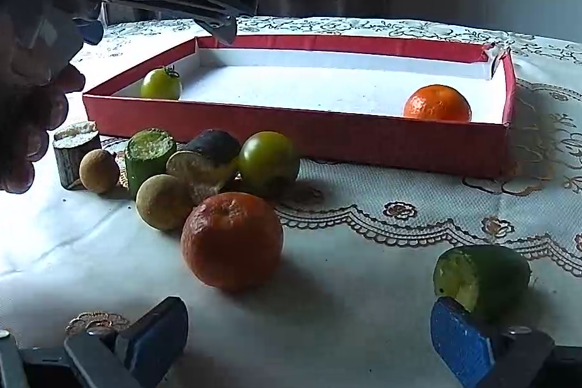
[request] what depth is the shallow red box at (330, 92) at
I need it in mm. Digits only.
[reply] 395
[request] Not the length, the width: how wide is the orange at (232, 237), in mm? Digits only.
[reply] 42
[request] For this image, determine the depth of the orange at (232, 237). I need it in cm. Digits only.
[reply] 18.7
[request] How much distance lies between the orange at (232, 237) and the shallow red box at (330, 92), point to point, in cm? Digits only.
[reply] 23.7
